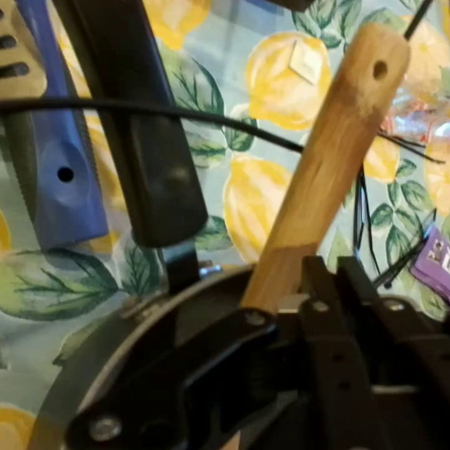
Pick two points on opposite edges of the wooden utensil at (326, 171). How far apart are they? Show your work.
Actual size ≈ 2.2 cm
Edge pixels: (300, 159), (352, 183)
Size in the image = √((352 - 300)² + (183 - 159)²) = 57 px
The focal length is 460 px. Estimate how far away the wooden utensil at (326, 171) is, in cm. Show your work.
Distance = focal length × actual size / size in the image = 460 × 2.2 / 57 = 17.8 cm
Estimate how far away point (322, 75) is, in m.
0.341
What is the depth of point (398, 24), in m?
0.397
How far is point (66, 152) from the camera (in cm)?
20.2
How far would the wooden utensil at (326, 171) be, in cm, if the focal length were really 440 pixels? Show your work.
Distance = focal length × actual size / size in the image = 440 × 2.2 / 57 = 17.0 cm
